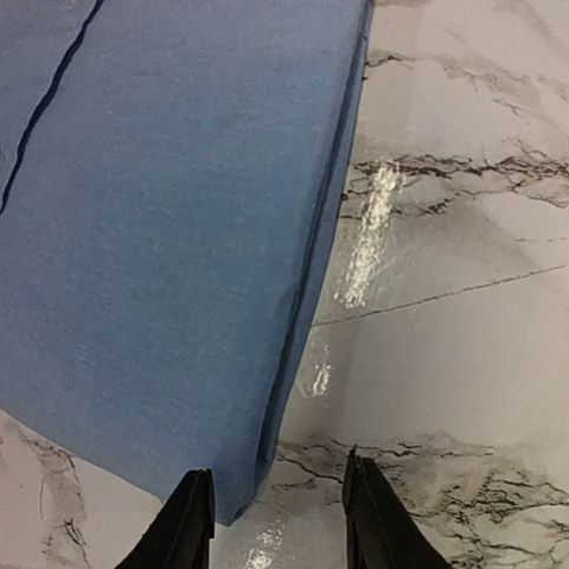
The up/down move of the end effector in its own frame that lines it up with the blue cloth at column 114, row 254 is three centimetres up.
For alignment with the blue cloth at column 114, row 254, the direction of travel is left.
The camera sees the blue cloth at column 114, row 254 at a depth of fifteen centimetres.
